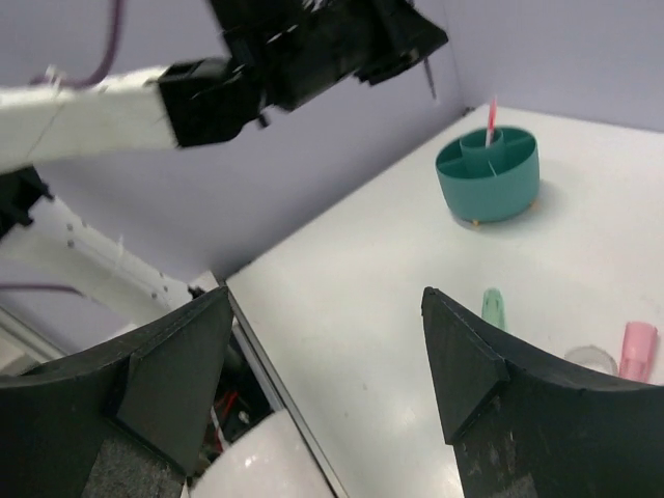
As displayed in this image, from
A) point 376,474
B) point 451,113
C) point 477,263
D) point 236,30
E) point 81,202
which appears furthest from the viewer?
point 451,113

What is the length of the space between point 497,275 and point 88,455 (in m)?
0.549

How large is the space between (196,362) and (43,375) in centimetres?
4.6

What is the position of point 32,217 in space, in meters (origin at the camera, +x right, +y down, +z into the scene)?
(-0.292, -0.027, 0.381)

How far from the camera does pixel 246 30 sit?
308 millimetres

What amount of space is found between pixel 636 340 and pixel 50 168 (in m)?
0.814

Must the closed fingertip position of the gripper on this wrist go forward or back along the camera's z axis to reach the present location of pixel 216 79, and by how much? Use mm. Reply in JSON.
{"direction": "forward", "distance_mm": 166}

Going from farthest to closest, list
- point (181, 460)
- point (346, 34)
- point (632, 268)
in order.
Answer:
point (632, 268) → point (346, 34) → point (181, 460)

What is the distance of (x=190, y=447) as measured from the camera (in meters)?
0.111

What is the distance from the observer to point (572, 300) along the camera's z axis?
482mm

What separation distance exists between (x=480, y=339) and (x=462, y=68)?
0.986 meters

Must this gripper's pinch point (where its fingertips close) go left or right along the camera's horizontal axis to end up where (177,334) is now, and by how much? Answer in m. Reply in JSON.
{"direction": "left", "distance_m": 0.035}

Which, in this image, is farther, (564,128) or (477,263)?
(564,128)

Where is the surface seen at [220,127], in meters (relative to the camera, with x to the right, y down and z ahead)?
(-0.099, -0.098, 0.334)

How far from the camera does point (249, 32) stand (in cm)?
30.9

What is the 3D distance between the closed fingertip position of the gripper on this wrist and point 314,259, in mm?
587

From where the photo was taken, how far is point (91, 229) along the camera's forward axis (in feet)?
1.451

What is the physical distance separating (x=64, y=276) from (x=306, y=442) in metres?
0.322

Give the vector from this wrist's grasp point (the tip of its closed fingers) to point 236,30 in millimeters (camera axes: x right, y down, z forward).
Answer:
(-74, -184, 159)

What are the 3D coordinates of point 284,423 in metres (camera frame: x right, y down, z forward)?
(-0.070, 0.220, 0.502)

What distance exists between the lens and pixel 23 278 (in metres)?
0.668

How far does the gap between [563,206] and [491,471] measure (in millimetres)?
611

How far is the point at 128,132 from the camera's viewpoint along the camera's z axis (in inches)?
13.12

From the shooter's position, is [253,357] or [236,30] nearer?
[236,30]

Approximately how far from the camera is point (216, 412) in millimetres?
550

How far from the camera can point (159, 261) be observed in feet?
2.530

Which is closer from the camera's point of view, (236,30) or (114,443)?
(114,443)
